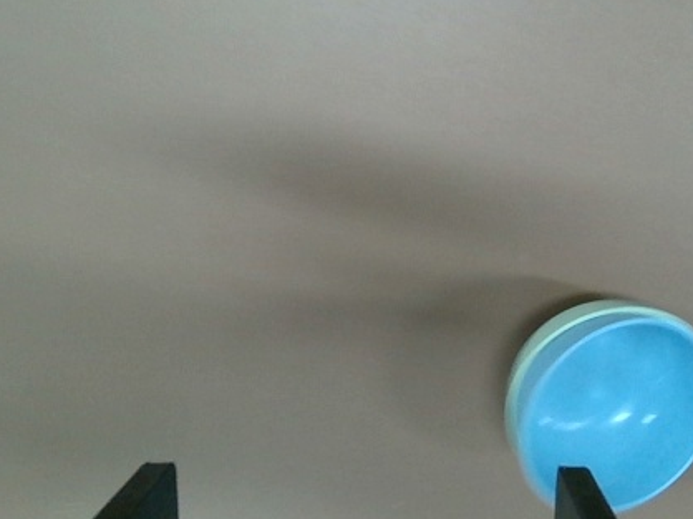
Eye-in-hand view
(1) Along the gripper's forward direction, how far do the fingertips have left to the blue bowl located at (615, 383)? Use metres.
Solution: 0.281
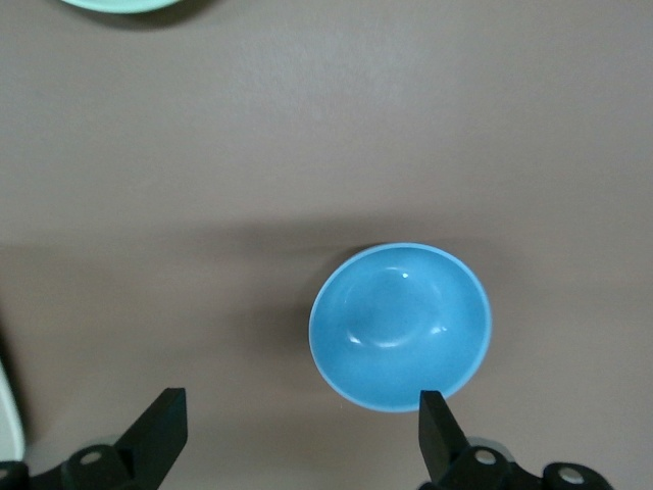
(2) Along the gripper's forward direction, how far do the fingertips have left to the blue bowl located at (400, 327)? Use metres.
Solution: 0.178
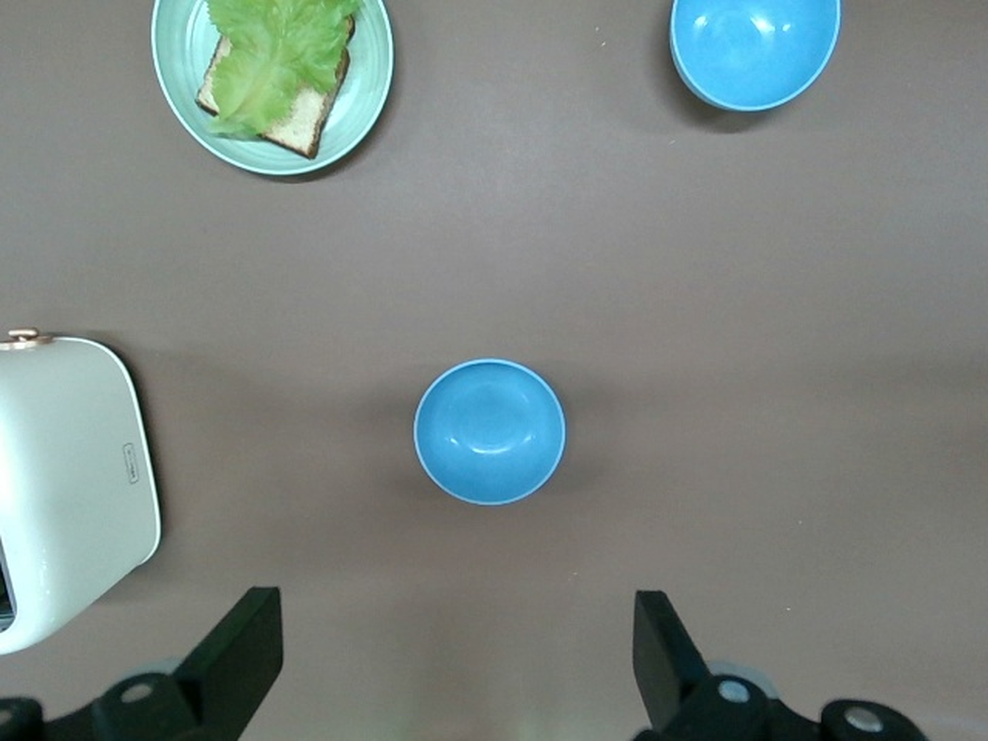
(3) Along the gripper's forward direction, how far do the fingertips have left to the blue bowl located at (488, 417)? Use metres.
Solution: 0.413
